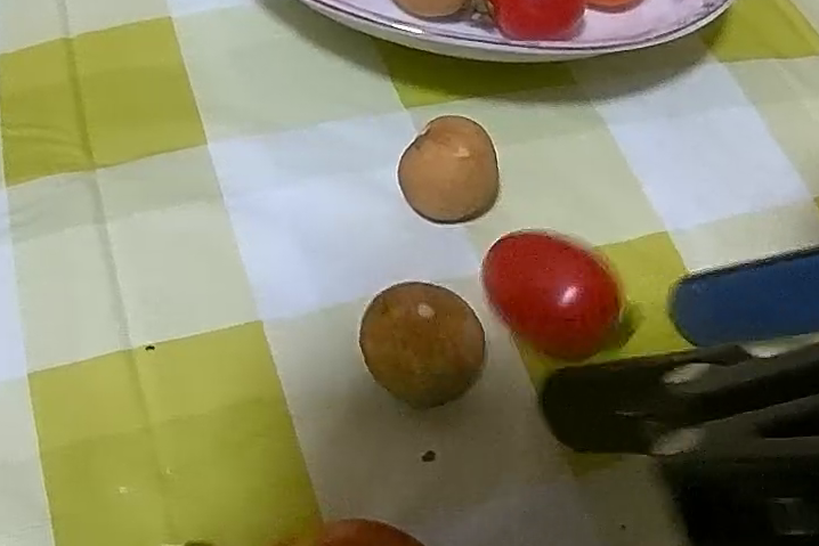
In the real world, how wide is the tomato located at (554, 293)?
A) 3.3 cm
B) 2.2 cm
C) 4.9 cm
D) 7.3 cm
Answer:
A)
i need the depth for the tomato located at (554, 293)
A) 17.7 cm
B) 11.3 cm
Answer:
A)
